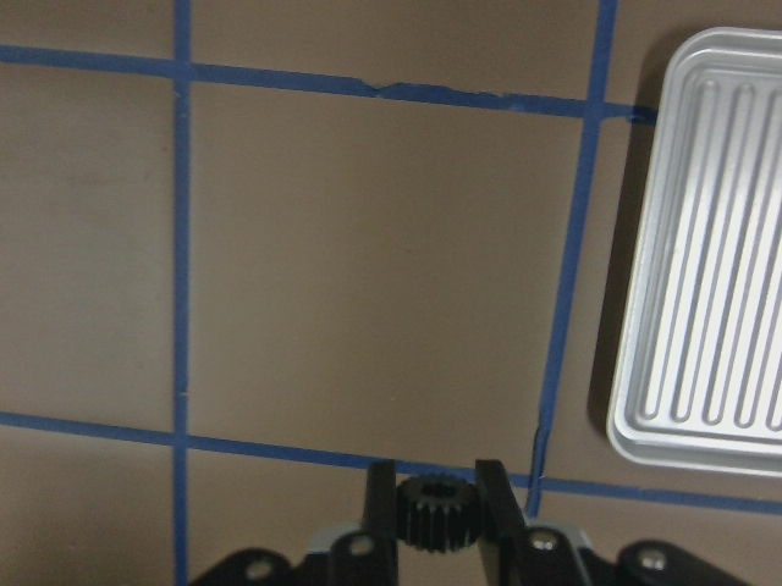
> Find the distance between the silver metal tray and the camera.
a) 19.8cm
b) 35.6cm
b) 35.6cm
